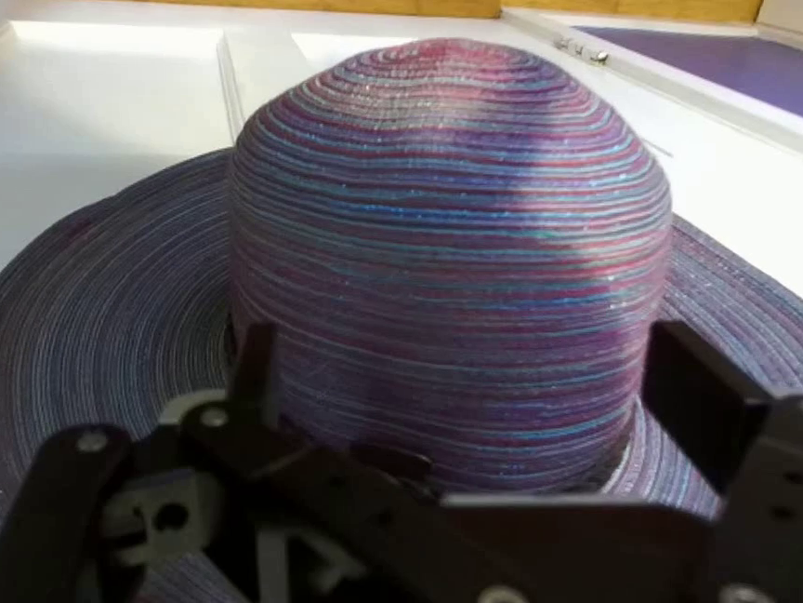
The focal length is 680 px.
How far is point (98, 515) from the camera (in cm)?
9.3
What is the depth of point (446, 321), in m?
0.198
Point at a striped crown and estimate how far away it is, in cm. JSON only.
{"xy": [451, 204], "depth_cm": 19.7}
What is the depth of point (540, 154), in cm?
20.2
